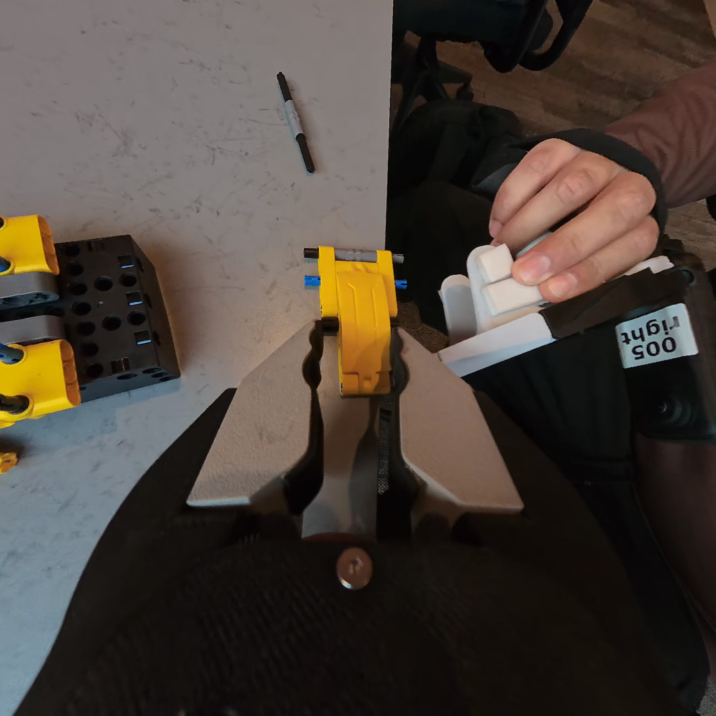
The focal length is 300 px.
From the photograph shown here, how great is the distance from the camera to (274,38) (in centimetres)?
19.5

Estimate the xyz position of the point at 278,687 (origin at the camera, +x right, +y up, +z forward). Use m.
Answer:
(-0.010, -0.042, 0.039)

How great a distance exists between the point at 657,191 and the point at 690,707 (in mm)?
419

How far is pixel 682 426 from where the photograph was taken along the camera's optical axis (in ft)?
0.549

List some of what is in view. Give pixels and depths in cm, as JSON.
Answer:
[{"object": "grey axle", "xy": [354, 256], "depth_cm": 15.9}, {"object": "black perforated brick block", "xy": [112, 310], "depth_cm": 11.2}, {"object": "pale grey table", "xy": [174, 135], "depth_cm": 16.2}]

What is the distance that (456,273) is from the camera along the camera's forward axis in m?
0.296

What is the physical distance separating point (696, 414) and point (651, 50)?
8.992 ft

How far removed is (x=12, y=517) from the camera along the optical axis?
109 mm

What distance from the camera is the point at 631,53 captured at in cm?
162.6

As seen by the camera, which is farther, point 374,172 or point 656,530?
point 656,530

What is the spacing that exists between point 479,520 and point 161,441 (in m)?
0.126

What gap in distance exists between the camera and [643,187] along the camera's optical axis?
141 mm

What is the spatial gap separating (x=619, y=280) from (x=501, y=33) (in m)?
0.913

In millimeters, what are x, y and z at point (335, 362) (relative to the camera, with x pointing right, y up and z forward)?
(-12, -2, 152)

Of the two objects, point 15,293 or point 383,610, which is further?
point 15,293

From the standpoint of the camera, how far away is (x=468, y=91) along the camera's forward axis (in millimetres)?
1169

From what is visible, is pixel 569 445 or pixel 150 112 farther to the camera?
pixel 569 445

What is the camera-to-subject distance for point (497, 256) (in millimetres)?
152
